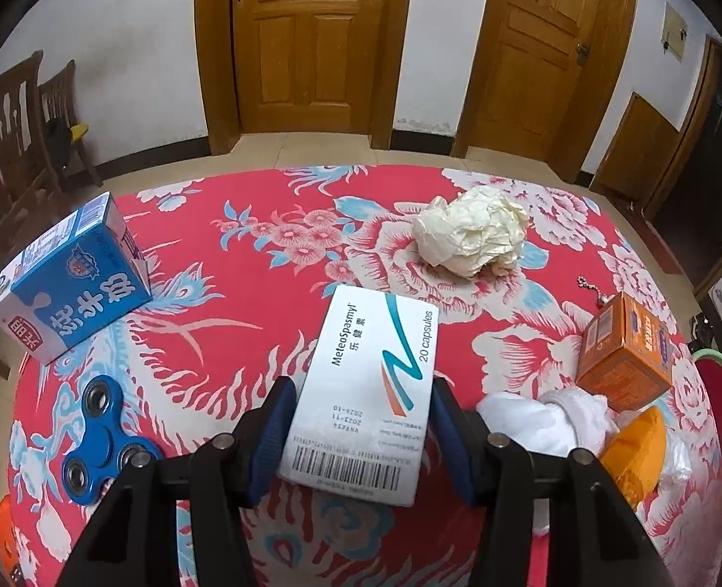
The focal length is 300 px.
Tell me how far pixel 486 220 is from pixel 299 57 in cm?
169.4

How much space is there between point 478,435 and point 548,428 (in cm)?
3.3

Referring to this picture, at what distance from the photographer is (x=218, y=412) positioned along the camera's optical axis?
0.115m

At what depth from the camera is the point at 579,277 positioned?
0.606 feet

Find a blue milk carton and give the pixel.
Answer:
(72, 281)

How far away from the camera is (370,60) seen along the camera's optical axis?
121.4 cm

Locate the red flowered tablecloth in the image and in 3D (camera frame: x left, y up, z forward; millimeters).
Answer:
[251, 286], at (61, 4, 160)

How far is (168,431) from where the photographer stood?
10.6cm

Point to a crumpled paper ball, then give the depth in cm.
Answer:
(471, 231), 14.6 cm

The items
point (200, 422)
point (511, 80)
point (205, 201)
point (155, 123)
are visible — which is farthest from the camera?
point (511, 80)

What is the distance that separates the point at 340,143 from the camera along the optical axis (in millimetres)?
1493

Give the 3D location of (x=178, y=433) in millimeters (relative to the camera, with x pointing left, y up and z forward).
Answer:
(83, -62, 106)

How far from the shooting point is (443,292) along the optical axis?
166 millimetres

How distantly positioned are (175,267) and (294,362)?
0.353ft

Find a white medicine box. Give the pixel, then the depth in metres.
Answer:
[377,334], 0.123 metres

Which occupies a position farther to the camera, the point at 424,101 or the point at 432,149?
the point at 432,149

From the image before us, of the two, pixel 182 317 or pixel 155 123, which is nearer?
pixel 182 317

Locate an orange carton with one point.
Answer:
[624,353]

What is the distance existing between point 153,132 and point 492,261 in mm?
1878

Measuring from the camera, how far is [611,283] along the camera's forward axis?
18.8 centimetres

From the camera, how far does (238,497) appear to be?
0.059 meters

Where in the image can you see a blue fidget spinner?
(103,437)

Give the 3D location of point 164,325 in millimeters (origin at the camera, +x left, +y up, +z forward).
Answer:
(110, -17, 140)
